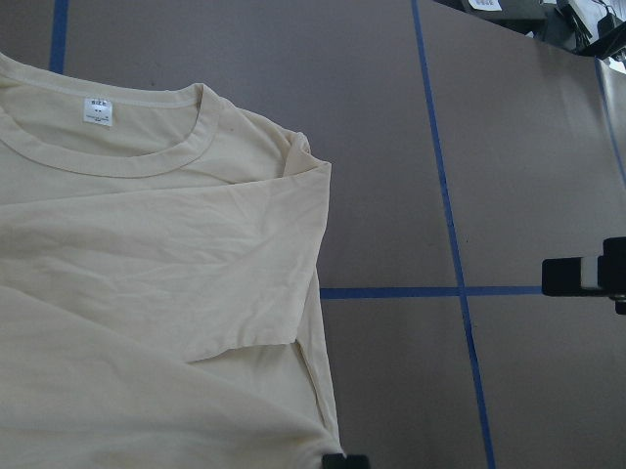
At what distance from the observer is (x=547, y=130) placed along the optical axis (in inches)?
26.09

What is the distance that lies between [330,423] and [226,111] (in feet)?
0.936

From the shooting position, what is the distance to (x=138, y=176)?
365mm

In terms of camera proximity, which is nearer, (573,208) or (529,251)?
(529,251)

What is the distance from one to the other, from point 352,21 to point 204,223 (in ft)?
1.052

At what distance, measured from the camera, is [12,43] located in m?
0.350

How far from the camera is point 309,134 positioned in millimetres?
459

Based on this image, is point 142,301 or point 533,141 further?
point 533,141

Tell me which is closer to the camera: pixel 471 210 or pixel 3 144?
pixel 3 144

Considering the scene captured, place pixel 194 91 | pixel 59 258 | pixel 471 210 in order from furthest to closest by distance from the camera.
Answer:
pixel 471 210
pixel 194 91
pixel 59 258

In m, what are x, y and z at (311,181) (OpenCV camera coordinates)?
(-0.002, -0.050, 0.404)

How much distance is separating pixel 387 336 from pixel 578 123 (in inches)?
20.37

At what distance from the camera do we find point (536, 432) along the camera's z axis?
48.9 centimetres

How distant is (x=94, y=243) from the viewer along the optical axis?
1.091 feet

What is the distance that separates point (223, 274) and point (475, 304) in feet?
0.940

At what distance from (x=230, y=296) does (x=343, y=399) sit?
0.445ft

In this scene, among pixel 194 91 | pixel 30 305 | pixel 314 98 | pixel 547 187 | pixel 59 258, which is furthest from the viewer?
pixel 547 187

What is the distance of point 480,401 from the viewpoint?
46.5 cm

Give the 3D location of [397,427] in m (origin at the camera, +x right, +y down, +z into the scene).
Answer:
(0.076, 0.173, 0.412)

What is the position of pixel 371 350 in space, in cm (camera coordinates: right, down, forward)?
(5.4, 10.5, 42.2)

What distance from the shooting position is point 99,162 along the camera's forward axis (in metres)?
0.354

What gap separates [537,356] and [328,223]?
297 mm

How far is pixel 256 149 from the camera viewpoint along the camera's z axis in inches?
16.62
